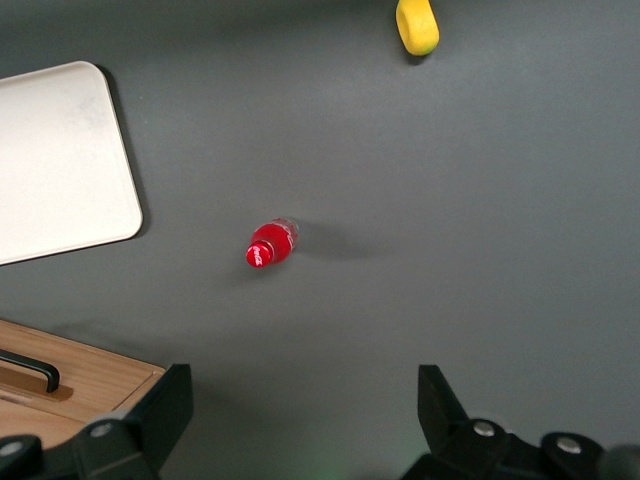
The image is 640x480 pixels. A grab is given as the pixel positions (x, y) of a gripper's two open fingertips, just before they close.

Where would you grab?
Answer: [[250, 232], [284, 265]]

